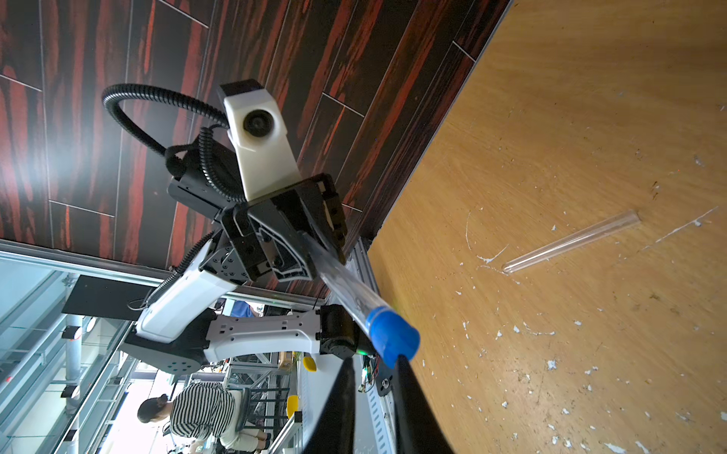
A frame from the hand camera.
Q1. To push the bare tube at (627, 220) toward the blue stopper, should I put my hand on the right or left side of the bare tube, as seen from the camera?
A1. Right.

Q2. If the image were flipped left-to-right, on which side of the blue stopper would the bare tube be, left or right?
A2. Left.

